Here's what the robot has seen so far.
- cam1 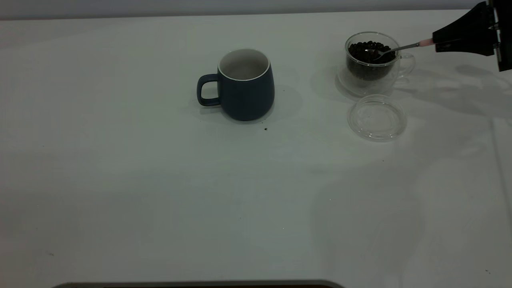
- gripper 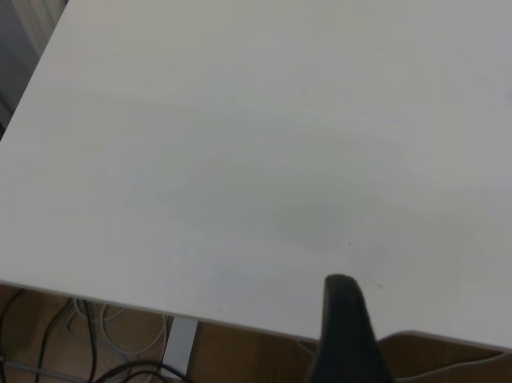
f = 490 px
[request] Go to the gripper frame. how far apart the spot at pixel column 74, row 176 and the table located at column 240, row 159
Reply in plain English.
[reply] Straight-line distance, the spot at pixel column 74, row 176 to the table located at column 240, row 159: 17.1 cm.
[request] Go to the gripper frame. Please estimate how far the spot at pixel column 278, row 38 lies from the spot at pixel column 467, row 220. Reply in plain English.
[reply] The spot at pixel column 467, row 220 lies at a distance from the spot at pixel column 278, row 38 of about 30.5 cm.
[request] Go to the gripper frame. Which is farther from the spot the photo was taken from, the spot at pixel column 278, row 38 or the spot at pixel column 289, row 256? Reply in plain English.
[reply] From the camera's viewpoint, the farther of the spot at pixel column 278, row 38 and the spot at pixel column 289, row 256 is the spot at pixel column 278, row 38.
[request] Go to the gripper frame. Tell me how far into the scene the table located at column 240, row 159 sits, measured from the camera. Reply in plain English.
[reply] The distance from the camera to the table located at column 240, row 159 is 52.4 cm.
